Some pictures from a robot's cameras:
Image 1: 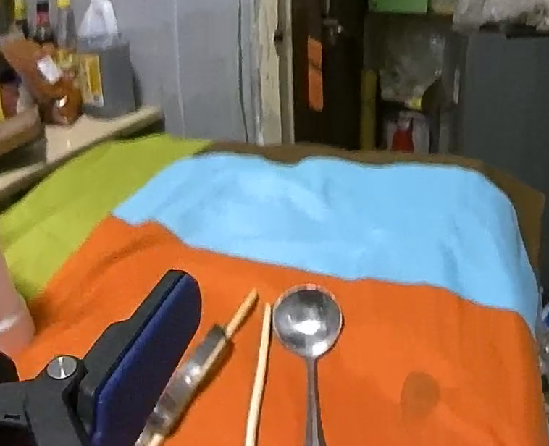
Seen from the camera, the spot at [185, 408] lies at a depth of 223 millimetres.
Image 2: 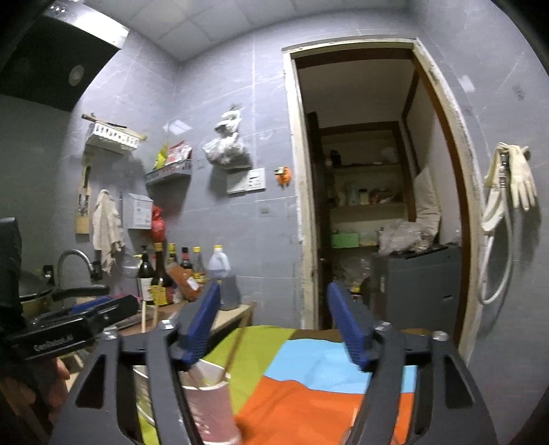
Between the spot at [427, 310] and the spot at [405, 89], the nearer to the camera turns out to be the spot at [427, 310].
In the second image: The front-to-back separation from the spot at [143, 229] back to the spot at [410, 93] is 226 millimetres.
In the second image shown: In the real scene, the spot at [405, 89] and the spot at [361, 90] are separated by 401 millimetres, point to point.
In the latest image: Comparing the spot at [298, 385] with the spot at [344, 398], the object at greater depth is the spot at [298, 385].
